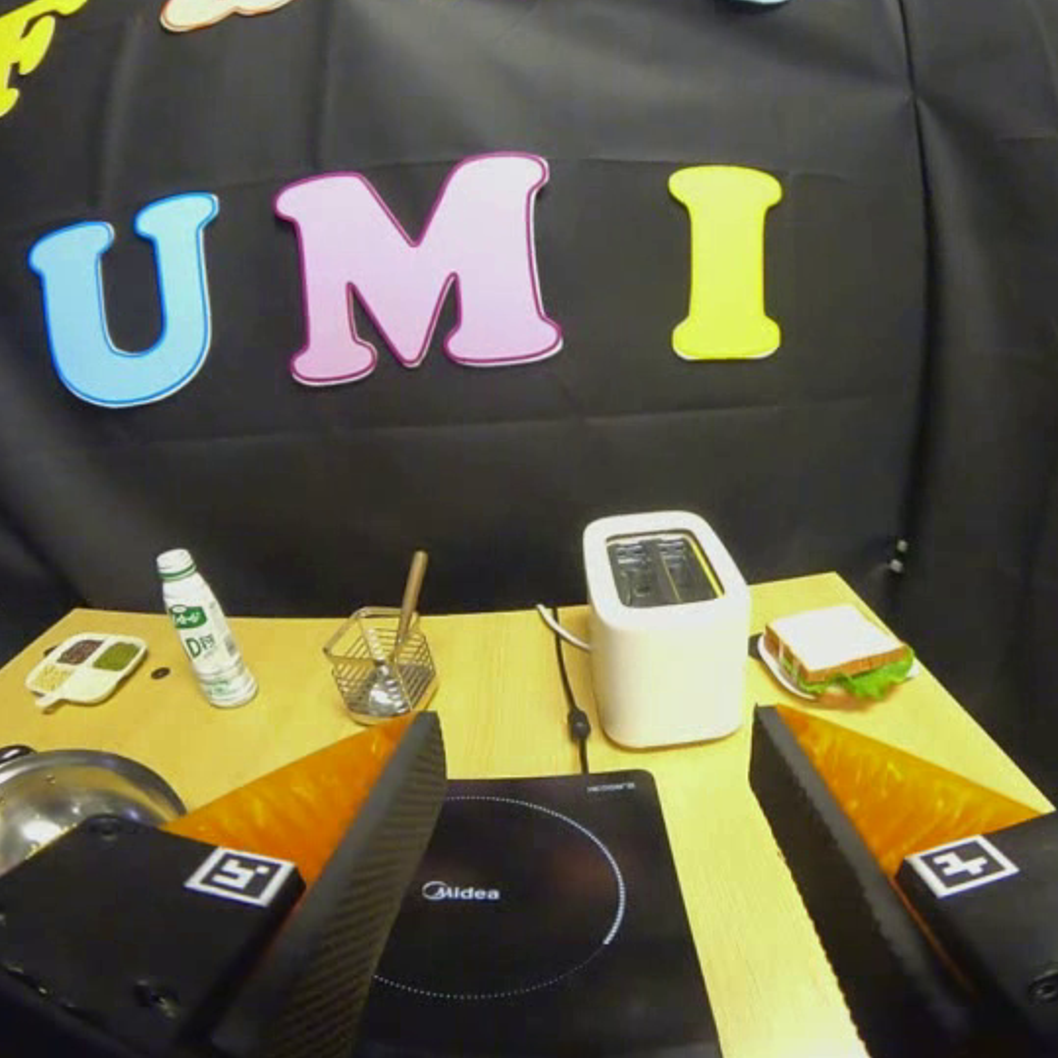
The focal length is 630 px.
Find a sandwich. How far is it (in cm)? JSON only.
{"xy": [835, 646], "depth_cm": 54.5}
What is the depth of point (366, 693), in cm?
53.6
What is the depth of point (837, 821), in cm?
8.2
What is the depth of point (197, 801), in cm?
39.9
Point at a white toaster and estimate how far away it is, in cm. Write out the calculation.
Location: (668, 633)
Opposite edges: (587, 630), (748, 630)
Apparent size = 748 - 587 = 161 px
True size ≈ 12.7 cm
Depth = focal length × true size / apparent size = 630 × 12.7 / 161 = 49.7 cm
